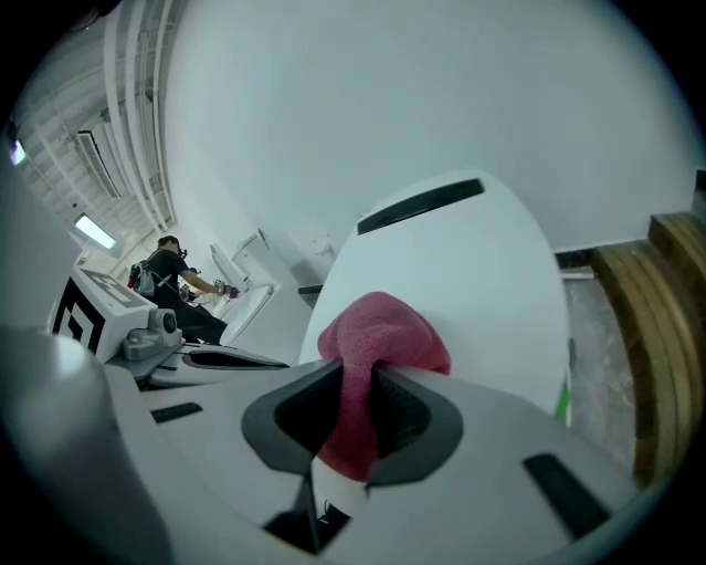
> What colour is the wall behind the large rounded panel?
The wall is white.
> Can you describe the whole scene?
A gripper holds a pinkish-red cloth in front of a smooth white panel with rounded edges. In the background on the left, a person in dark clothes and a cap leans over a white fixture. The room has white walls, and there are curved wooden edges on the right.
> Estimate the camera's range to the point at (x=296, y=344). A rough figure will do. Don't use digits.
one hundred one centimetres
> Where along the depth axis is the point at (x=221, y=206), counting from the camera? A rough figure will do. Don't use digits.
one hundred twenty-six centimetres
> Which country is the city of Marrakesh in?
Marrakesh is in Morocco.
> Is the crumpled pink terry cloth near (x=382, y=331) further away from the camera than the point at (x=454, y=313)? (Y/N)
N
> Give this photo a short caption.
Gripper holding a cloth
> distance camera the point at (x=209, y=323)
A rough figure will do. Don't use digits.
one hundred fourteen centimetres
